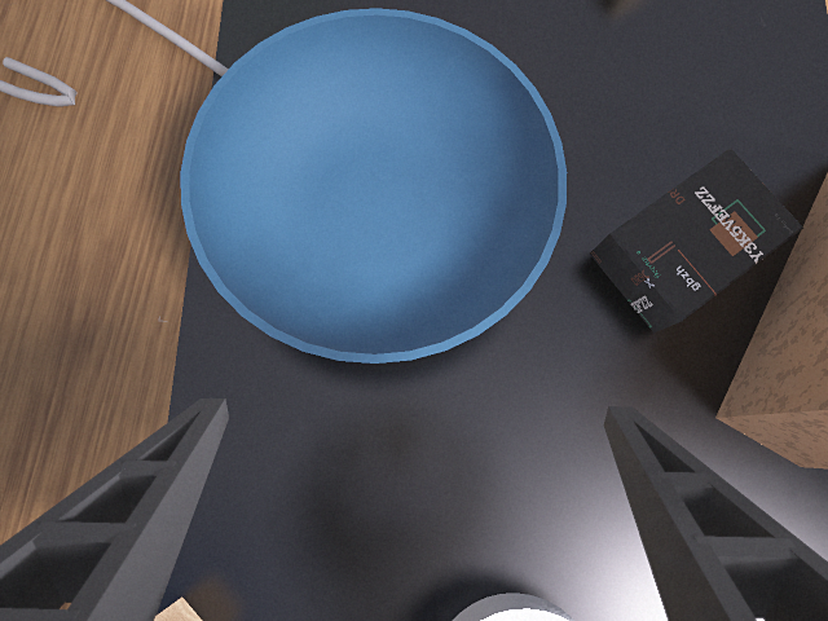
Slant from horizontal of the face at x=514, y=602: 90°
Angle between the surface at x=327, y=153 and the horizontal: 1°
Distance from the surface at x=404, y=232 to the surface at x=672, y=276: 10.2 centimetres
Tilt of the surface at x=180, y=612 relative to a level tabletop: 90°
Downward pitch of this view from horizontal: 77°
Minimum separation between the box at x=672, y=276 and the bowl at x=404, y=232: 2.3 centimetres
